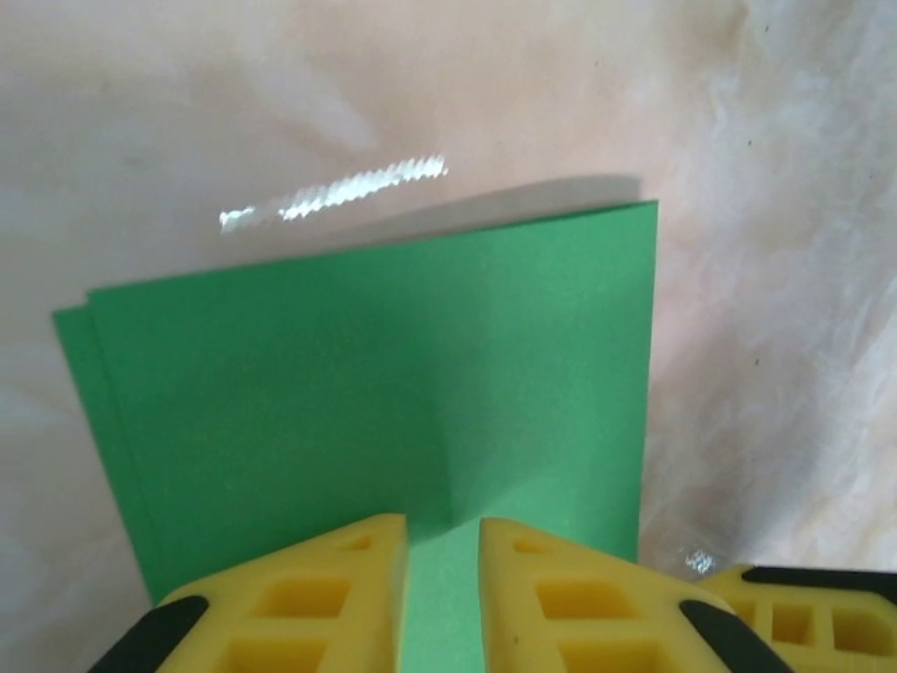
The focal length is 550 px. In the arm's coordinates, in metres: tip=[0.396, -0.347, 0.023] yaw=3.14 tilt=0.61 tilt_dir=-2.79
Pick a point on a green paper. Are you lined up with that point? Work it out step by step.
Green paper: at (450, 382)
Spot straight below the gripper: (431, 530)
Gap right in the image ≈ 0.003 m
Gap up in the image ≈ 0.027 m
Image right, in the arm's axes = (cos(yaw), sin(yaw)) = (cos(3.14), sin(3.14)) = (-1.000, 0.002)
Image up, in the arm's axes = (-sin(yaw), cos(yaw)) = (-0.002, -1.000)
Move = gap right · image right + gap up · image up = 0.003 · (-1.000, 0.002) + 0.027 · (-0.002, -1.000) = (-0.003, -0.027) m
Target = tip + move = (0.396, -0.347) + (-0.003, -0.027) = (0.393, -0.374) m
Distance to move = √((-0.003)² + (-0.027)²) = 0.027 m
Lined up (within 0.02 m)? 0.027 ≥ 0.02, so no
